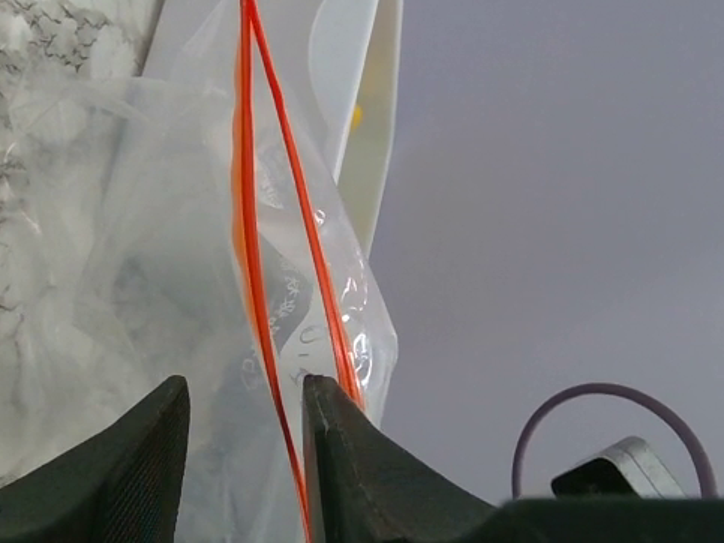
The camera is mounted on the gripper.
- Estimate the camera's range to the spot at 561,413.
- 31.7 inches
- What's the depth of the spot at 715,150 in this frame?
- 31.0 inches
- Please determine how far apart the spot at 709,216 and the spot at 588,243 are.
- 5.2 inches
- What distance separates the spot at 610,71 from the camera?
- 31.3 inches
